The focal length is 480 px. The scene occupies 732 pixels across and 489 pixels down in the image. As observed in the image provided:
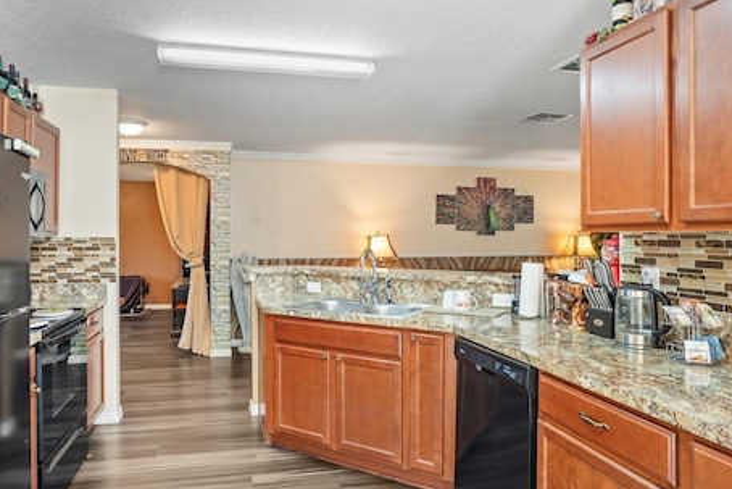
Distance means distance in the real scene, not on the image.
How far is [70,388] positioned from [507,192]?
20.8 feet

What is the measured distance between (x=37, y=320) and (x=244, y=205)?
3.79 meters

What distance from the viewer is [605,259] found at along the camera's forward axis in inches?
97.6

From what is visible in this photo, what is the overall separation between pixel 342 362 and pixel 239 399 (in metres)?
1.62

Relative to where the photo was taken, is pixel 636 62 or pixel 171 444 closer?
pixel 636 62

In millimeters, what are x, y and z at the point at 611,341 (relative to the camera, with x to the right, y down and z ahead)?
(1012, 400, 2081)

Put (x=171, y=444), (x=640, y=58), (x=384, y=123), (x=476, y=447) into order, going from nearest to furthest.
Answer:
(x=640, y=58), (x=476, y=447), (x=171, y=444), (x=384, y=123)

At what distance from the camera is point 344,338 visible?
2796mm

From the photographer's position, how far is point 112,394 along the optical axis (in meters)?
3.45

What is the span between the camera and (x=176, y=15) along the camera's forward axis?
2.31 metres

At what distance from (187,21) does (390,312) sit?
2.10 m

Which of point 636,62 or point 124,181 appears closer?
point 636,62

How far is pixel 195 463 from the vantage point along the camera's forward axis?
2.85 metres

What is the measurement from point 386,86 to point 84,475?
10.4ft

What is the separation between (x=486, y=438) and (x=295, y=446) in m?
1.37

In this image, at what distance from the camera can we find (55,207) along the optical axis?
3230mm

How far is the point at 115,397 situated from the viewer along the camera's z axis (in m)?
3.46

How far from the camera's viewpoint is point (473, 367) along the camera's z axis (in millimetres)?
2272

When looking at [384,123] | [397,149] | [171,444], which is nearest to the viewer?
[171,444]

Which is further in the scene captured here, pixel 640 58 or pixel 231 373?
pixel 231 373

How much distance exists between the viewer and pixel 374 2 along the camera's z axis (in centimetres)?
227

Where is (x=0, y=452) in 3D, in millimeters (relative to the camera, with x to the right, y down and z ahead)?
(-1057, 601, 1333)

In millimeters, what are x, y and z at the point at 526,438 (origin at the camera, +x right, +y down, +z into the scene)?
(617, 751, 1933)
